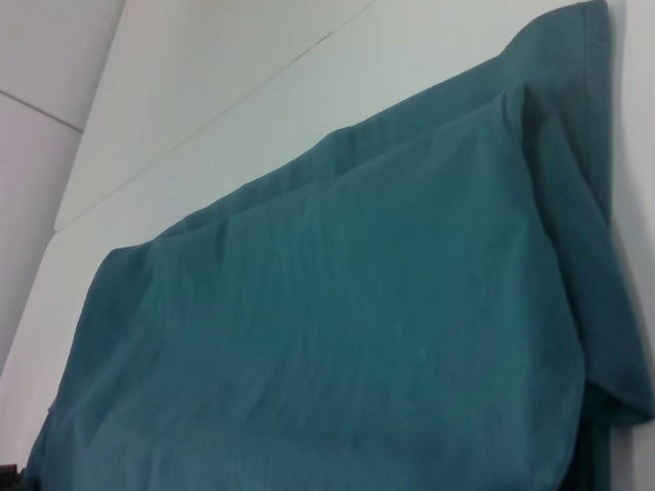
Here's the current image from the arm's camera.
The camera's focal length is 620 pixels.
- Ranking point [93, 294] and point [425, 92] by distance from the camera, which comes out farther?
- Point [93, 294]
- Point [452, 310] vs the shirt at pixel [339, 347], which is nearer the lens?
- Point [452, 310]
- I want the one farther from the camera, point [638, 422] or point [523, 52].
- Point [523, 52]
- What's the straight distance from the shirt at pixel [339, 347] over to point [452, 310]?
- Around 7.3 centimeters
- Is point [375, 412] nearer than 40 centimeters to the camera or not?
- Yes
